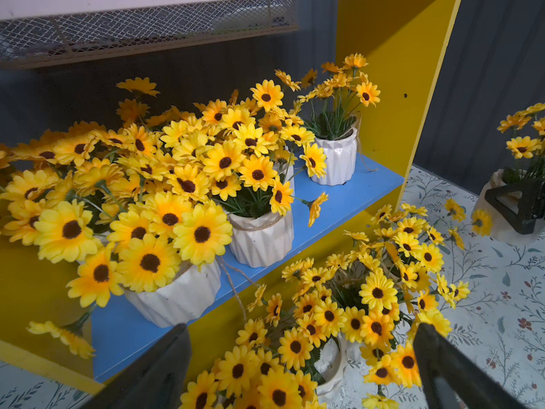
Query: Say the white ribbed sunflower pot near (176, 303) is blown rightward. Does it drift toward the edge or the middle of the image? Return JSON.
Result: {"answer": "the middle"}
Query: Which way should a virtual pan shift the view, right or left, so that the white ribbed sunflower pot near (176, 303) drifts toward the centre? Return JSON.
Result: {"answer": "left"}
